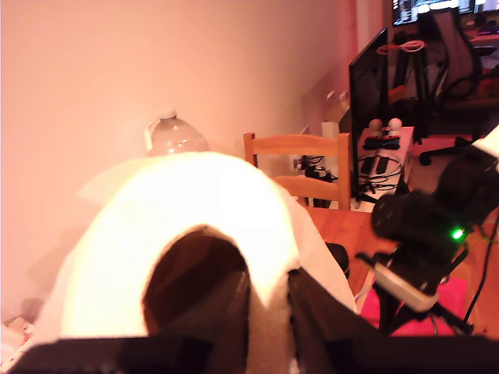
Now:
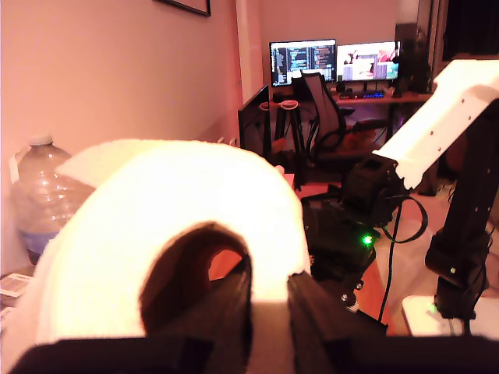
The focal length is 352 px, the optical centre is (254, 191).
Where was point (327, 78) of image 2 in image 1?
[462, 10]
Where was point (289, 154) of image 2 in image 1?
[410, 103]
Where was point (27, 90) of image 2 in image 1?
[155, 68]
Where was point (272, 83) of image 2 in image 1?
[393, 22]
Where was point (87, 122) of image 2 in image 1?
[204, 91]
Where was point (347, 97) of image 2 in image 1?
[487, 32]
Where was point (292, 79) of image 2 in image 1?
[419, 14]
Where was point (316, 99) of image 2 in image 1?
[445, 39]
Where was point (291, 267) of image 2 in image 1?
moved
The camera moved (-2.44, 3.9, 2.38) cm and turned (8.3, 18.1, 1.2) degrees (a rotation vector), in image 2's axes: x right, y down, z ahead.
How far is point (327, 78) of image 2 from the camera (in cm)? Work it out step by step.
Match in image 1: (462, 10)
Lens distortion: small
With the camera's turn undone = (462, 10) rotated by (-8.3, -18.1, -1.2) degrees = (322, 84)
Parallax in y = 84 - 78 = 6 px, too small to triangulate
Depth ≈ 265.3 cm
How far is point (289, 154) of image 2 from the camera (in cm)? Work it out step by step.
Match in image 1: (410, 103)
Lens distortion: small
With the camera's turn undone = (410, 103) rotated by (-8.3, -18.1, -1.2) degrees = (286, 159)
Parallax in y = 159 - 154 = 5 px, too small to triangulate
Depth ≈ 257.0 cm
